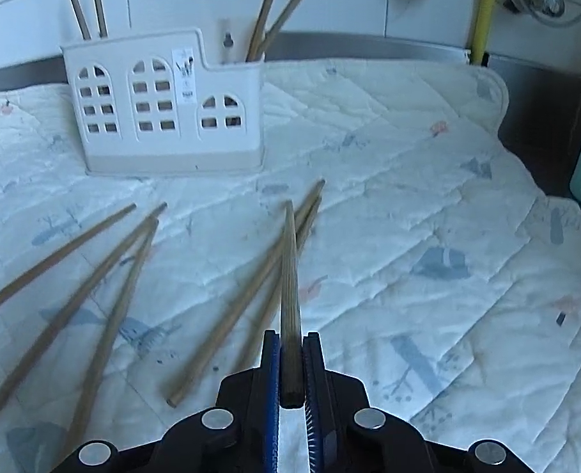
camera distance the spot at pixel (567, 50) minus the spot at pixel (154, 52) (centimetres):
11
depth at the spot at pixel (310, 193) (centimetres):
34
the spot at pixel (129, 356) depth (centimetres):
20
